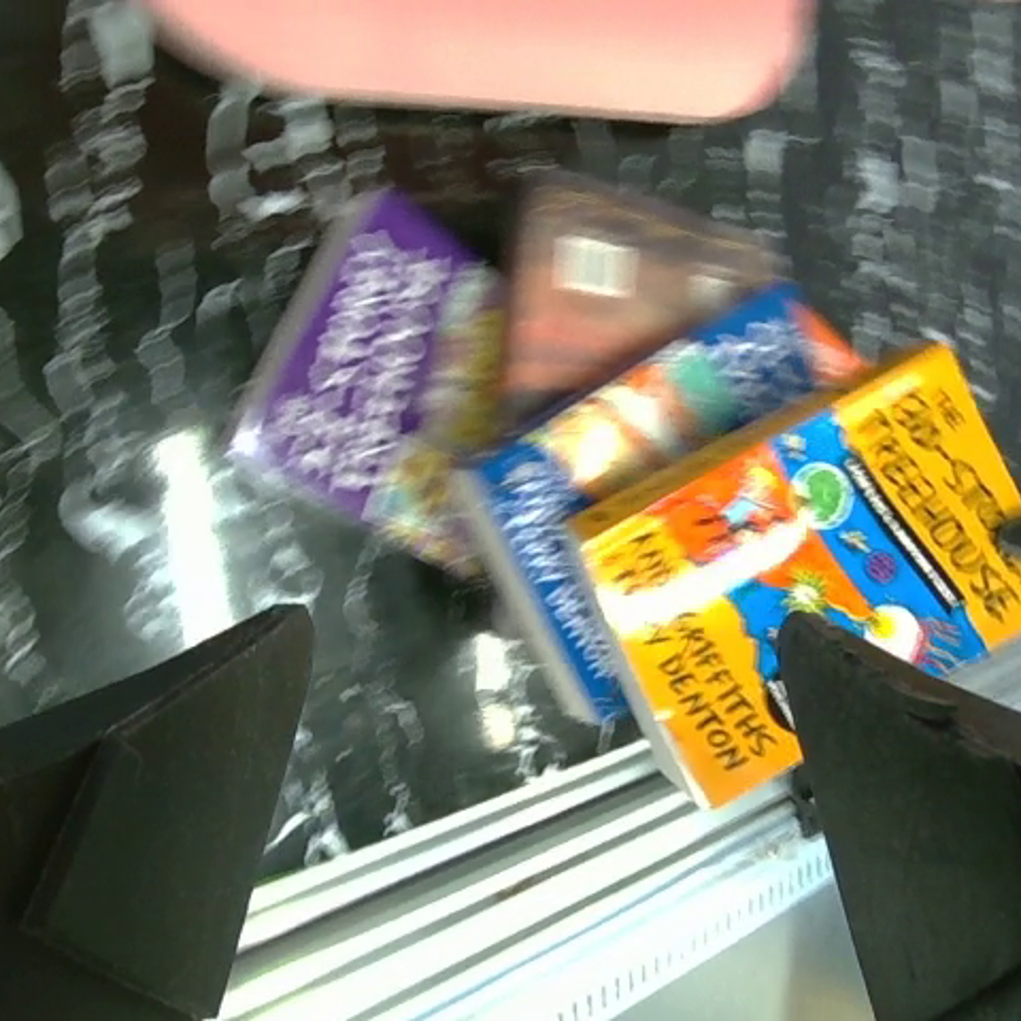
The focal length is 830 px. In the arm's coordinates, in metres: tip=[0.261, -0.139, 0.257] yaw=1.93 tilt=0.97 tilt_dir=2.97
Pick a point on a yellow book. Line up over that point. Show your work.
Yellow book: pixel (856, 509)
Spot straight below the gripper: (201, 524)
Offset right in the picture ≈ 0.232 m
Offset up in the picture ≈ 0.008 m
Picture right, in the arm's axes = (cos(yaw), sin(yaw)) = (cos(1.93), sin(1.93)) = (-0.352, 0.936)
Picture up, in the arm's axes = (-sin(yaw), cos(yaw)) = (-0.936, -0.352)
Move = offset right × picture right + offset up × picture up = 0.232 × (-0.352, 0.936) + 0.008 × (-0.936, -0.352) = (-0.089, 0.214) m
Goal = tip + move = (0.261, -0.139) + (-0.089, 0.214) = (0.172, 0.075) m
Distance to move = √((-0.089)² + 0.214²) = 0.232 m
Lined up to begin with (within 0.02 m)? 0.232 ≥ 0.02, so no
